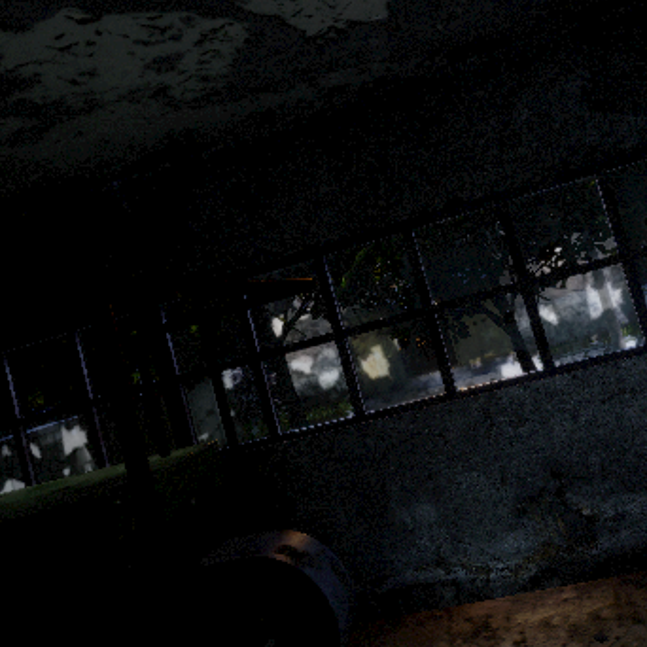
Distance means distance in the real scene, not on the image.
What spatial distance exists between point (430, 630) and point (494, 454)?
228 centimetres

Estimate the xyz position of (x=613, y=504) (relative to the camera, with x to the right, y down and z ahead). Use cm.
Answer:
(369, 227, 742)

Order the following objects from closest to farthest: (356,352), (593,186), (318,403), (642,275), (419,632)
1. (419,632)
2. (593,186)
3. (356,352)
4. (318,403)
5. (642,275)

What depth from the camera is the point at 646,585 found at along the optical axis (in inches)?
279

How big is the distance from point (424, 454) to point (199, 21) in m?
5.79

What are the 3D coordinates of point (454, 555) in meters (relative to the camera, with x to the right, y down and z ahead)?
(1.80, 3.04, 8.14)

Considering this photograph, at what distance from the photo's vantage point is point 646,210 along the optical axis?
11.7 m

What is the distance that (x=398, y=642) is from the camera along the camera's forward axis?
7.83 m

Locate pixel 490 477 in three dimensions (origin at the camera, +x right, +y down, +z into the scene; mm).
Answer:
(2238, 2001, 7902)

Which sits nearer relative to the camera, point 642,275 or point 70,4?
point 70,4

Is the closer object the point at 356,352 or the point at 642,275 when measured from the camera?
the point at 356,352

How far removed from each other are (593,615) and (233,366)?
555 centimetres

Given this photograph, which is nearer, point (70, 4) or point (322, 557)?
point (70, 4)

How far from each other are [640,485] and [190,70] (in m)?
7.14

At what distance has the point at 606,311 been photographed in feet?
72.0

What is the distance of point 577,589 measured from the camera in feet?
24.7

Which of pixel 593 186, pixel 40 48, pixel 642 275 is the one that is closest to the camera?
pixel 40 48

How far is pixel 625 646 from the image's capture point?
20.3 ft

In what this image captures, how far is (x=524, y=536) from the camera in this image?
7.82m

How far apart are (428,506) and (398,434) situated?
1022mm

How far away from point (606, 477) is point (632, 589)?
1.27m

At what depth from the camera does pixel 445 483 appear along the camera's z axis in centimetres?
810

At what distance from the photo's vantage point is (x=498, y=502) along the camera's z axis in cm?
789
